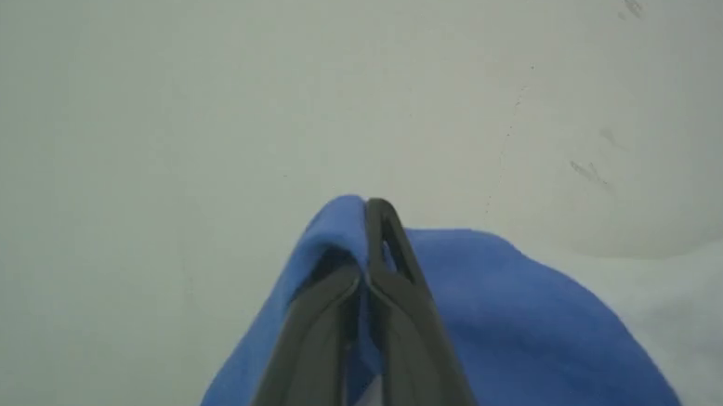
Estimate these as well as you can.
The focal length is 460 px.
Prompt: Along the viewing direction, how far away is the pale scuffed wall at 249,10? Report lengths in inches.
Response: 6.9

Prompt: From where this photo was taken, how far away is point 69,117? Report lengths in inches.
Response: 6.7

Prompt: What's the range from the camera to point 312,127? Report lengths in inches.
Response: 7.1

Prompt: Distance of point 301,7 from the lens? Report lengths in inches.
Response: 6.9

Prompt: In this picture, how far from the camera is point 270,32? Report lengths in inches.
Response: 6.9

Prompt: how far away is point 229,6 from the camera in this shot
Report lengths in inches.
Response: 6.8

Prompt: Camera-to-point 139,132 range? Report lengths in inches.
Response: 6.8

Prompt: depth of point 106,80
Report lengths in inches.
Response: 6.7

